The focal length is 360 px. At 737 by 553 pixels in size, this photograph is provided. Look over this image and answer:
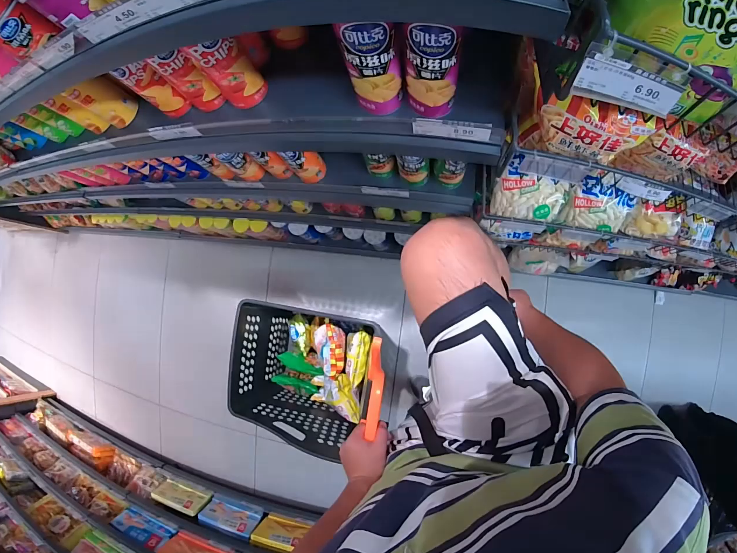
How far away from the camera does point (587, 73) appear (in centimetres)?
19.6

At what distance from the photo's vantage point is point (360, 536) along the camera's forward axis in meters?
0.30

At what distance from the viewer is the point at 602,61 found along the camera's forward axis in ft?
0.59

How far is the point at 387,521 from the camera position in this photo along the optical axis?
32.8 centimetres

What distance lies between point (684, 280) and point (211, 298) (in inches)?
85.93

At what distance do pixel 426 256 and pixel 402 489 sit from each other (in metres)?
0.29

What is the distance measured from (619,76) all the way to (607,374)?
38.9 cm

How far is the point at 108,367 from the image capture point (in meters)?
1.70

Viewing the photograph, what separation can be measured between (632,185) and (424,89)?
339 mm

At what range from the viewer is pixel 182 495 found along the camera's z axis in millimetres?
1275

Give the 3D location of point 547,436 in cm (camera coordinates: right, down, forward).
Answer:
(24.6, 21.5, 41.1)

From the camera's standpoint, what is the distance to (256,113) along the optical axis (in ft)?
1.66

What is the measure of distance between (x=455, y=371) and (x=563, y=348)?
189 millimetres

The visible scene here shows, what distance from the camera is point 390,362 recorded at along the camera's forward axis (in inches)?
58.30

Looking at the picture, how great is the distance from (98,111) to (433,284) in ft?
2.06

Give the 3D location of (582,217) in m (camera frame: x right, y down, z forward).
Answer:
(0.471, -0.132, 0.684)

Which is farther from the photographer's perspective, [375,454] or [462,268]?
[375,454]

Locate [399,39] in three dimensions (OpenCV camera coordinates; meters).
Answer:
(0.036, -0.265, 0.338)

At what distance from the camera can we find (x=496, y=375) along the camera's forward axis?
1.365ft
